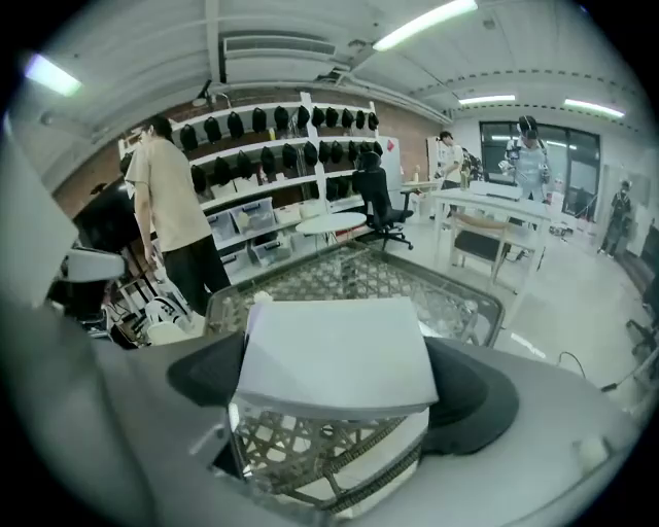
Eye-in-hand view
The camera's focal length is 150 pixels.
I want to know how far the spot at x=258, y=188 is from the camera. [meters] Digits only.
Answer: 1.39
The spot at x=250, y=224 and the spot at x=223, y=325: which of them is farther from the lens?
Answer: spot at x=250, y=224
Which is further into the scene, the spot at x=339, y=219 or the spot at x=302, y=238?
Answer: spot at x=302, y=238
